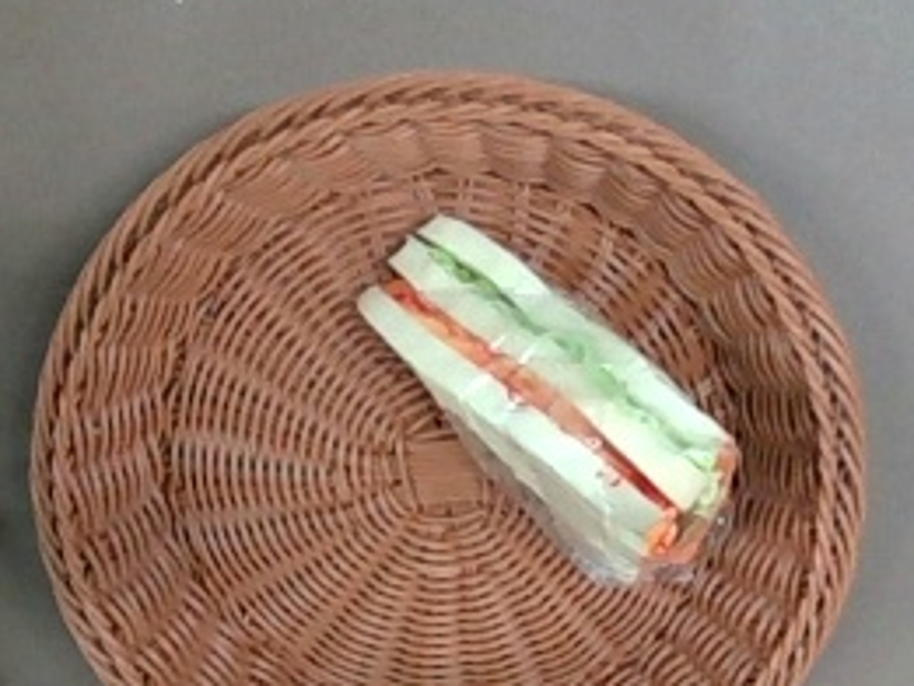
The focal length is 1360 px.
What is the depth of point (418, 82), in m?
0.438
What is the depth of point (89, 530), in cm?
49.8
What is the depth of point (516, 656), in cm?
54.0
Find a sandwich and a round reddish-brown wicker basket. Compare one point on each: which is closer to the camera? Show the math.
Sandwich: pixel (548, 400), depth ≈ 42.5 cm
Round reddish-brown wicker basket: pixel (253, 568), depth ≈ 53.5 cm
Comparison: 42.5 < 53.5
Answer: sandwich
